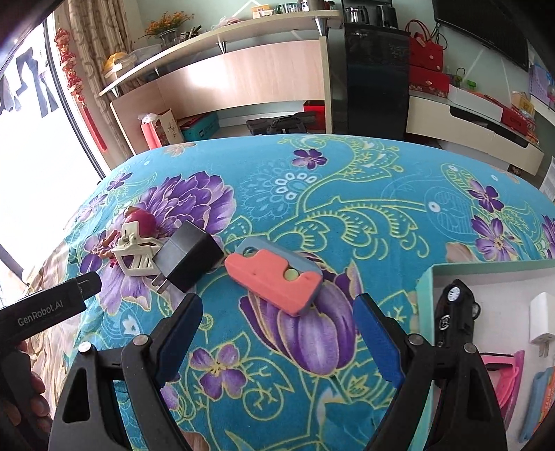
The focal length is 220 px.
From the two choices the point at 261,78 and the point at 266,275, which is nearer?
the point at 266,275

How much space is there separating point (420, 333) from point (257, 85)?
1404mm

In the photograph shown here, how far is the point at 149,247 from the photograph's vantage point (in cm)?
16.5

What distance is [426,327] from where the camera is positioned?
99 millimetres

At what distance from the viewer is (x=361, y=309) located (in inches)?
3.82

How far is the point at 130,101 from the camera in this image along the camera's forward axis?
0.973m

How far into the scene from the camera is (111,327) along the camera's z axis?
14.0 cm

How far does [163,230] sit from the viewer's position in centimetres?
22.0

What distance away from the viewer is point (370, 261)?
159 mm

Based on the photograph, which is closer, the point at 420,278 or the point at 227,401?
the point at 227,401

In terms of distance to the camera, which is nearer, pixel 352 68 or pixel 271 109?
pixel 352 68

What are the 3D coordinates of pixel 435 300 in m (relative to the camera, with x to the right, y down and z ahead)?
(0.119, 0.054, 0.122)

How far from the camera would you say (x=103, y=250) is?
18.7 centimetres

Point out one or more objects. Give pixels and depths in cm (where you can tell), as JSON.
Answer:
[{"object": "black toy car", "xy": [455, 312]}, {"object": "white charger", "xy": [544, 321]}, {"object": "cloth-covered table", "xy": [364, 194], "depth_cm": 20.4}, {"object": "black cabinet", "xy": [375, 79], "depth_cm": 79.5}, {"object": "white box", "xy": [426, 288], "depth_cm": 11.2}, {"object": "clip", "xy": [138, 255]}]

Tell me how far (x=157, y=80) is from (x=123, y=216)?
5.052 feet

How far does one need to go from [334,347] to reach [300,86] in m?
1.329

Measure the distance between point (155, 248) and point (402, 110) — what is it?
1217 millimetres

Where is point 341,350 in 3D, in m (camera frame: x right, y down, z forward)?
(0.043, 0.082, 0.118)
